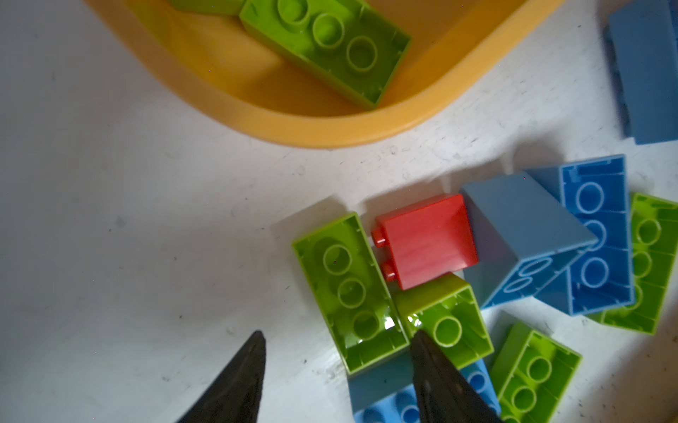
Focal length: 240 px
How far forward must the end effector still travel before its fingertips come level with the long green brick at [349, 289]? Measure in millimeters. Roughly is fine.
About 21 mm
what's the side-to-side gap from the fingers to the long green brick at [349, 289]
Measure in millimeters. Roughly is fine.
6 mm to the right
